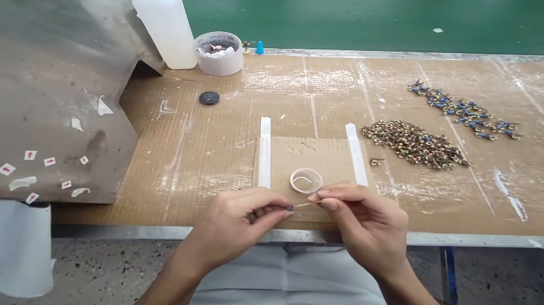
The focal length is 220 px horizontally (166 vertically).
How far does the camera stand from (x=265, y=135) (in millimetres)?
337

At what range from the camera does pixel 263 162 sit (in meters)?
0.321

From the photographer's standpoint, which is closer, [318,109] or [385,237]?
[385,237]

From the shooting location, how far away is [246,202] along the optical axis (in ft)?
0.786

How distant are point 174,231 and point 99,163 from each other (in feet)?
0.453

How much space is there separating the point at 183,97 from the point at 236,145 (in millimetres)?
145

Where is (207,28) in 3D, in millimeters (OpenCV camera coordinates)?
(-363, -938, 1107)

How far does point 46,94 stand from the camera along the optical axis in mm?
161

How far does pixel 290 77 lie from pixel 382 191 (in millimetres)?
277

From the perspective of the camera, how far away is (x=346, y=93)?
0.383 metres

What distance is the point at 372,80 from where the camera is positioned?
1.313 feet

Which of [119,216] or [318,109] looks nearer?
[119,216]

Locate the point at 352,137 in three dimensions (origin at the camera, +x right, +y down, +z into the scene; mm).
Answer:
(123, -32, 350)

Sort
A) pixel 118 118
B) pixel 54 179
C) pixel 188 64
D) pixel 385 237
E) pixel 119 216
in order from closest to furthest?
pixel 54 179 < pixel 385 237 < pixel 118 118 < pixel 119 216 < pixel 188 64

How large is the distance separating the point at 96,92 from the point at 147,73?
183 mm

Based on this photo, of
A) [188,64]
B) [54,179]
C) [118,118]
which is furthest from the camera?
[188,64]

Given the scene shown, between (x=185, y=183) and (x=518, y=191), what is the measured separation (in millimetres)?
456

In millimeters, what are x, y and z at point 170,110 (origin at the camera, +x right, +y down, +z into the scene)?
(-165, -90, 340)

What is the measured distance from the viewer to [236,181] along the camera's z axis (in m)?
0.312

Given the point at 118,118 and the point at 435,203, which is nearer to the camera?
the point at 118,118

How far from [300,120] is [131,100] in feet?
0.934

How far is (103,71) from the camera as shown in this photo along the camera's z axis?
22.0 centimetres

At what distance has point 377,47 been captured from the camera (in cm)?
102.5
